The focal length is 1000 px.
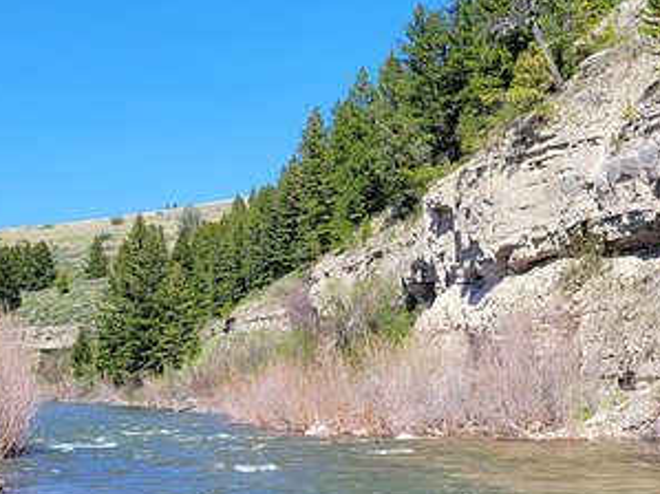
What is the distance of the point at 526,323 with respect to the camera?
2639cm

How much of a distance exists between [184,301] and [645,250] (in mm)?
46116

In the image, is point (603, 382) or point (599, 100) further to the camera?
point (599, 100)

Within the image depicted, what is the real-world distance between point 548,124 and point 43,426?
68.2 feet

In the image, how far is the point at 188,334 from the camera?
68.9 meters

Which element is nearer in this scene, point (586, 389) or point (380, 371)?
point (586, 389)

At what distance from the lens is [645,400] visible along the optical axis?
23.4 metres

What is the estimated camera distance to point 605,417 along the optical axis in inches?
935

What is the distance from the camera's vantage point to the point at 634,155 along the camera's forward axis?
1103 inches

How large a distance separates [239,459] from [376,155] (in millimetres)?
32252

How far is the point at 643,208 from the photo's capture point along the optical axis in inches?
1081

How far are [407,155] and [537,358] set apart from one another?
81.0 ft

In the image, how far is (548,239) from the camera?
3157 centimetres

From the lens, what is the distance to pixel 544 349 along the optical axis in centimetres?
2612

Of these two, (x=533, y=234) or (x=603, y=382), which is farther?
(x=533, y=234)

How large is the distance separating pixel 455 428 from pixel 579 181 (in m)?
9.23

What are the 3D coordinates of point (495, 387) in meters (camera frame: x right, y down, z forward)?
(4.24, 3.57, 25.20)

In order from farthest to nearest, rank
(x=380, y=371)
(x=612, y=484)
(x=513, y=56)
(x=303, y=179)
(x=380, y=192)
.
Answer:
(x=303, y=179), (x=380, y=192), (x=513, y=56), (x=380, y=371), (x=612, y=484)

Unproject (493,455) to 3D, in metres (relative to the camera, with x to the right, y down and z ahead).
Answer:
(3.45, 4.38, 20.78)

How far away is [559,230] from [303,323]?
20.3 metres

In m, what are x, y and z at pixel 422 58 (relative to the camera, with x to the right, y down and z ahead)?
(4.63, -9.28, 49.22)

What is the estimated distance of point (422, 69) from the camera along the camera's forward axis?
49185 mm

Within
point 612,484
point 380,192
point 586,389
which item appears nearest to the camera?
point 612,484
